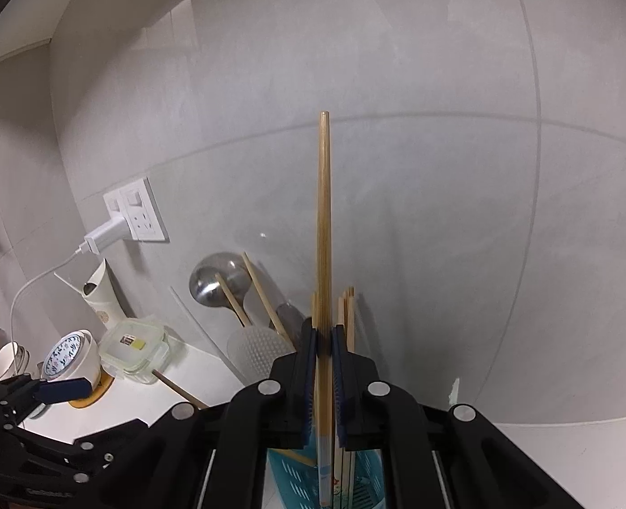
The spot at pixel (x=365, y=397) or the spot at pixel (x=370, y=311): which one is farther away from the camera?
[1] the spot at pixel (x=365, y=397) [2] the spot at pixel (x=370, y=311)
2
What is the distance between the spot at pixel (x=482, y=172) and the spot at pixel (x=365, y=397), measured point to point?
[1] 88 millimeters [2] 53 millimeters [3] 147 millimeters
3
How far does the spot at pixel (x=279, y=46) lie from the point of view of this shot?
[1] 237 millimeters [2] 155 millimeters
2
